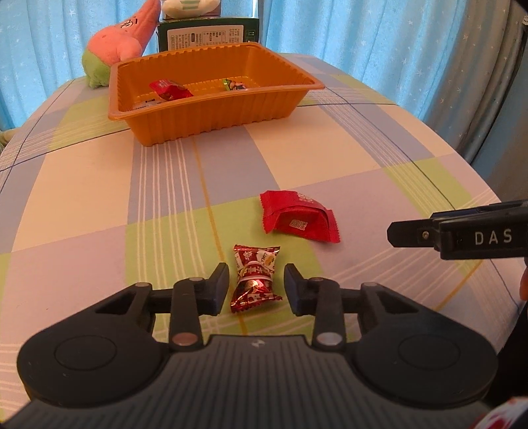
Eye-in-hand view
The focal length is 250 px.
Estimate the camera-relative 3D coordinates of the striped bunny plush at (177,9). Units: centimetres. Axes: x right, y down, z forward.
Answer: (-15.0, -36.8, 32.6)
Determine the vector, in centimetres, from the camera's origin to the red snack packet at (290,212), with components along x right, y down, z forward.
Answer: (2.5, 0.3, 18.6)
